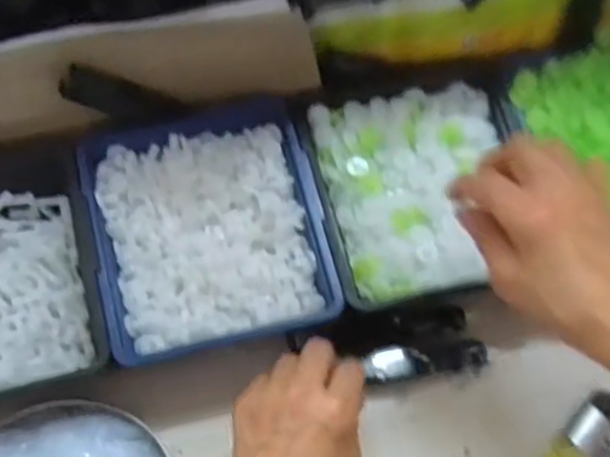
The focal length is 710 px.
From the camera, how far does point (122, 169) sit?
48.6 cm

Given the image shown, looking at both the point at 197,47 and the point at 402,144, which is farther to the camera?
the point at 402,144

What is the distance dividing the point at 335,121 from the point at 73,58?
175mm

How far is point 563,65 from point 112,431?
39.4 cm

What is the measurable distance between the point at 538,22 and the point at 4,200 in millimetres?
385

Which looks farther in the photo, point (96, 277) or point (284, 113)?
point (284, 113)

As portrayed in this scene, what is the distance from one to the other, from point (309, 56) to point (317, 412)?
224 mm

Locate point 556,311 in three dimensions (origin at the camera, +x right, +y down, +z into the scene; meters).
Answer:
(0.122, 0.041, 0.348)

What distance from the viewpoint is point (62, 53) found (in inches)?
18.09

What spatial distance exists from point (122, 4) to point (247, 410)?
255 mm

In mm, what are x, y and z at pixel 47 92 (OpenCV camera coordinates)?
(-167, -87, 472)

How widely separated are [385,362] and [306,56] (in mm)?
202

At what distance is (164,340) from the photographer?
440 mm

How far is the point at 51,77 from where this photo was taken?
0.47 m

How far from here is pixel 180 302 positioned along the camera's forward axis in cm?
45.5

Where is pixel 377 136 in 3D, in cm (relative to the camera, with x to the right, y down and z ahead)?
(4.9, -6.1, 50.4)

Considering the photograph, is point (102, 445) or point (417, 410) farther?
point (417, 410)

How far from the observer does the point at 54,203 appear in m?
0.50

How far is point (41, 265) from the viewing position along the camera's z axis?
48.1 cm

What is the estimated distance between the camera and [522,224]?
13.85 inches

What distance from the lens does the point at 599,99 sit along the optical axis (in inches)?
20.06
